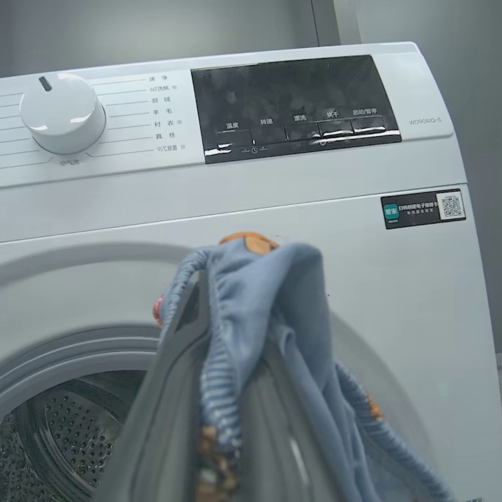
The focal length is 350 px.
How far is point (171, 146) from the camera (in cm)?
25.1
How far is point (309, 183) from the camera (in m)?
0.249
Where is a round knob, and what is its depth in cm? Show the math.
Position in the image: (61, 110)
Edge pixels: (39, 77), (87, 148)
Size in pixels = √((87 − 39)² + (148 − 77)²) = 86 px
Physical size ≈ 6.1 cm
Distance from the camera = focal length × physical size / size in pixels = 350 × 6.1 / 86 = 24.8 cm
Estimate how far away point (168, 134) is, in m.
0.253
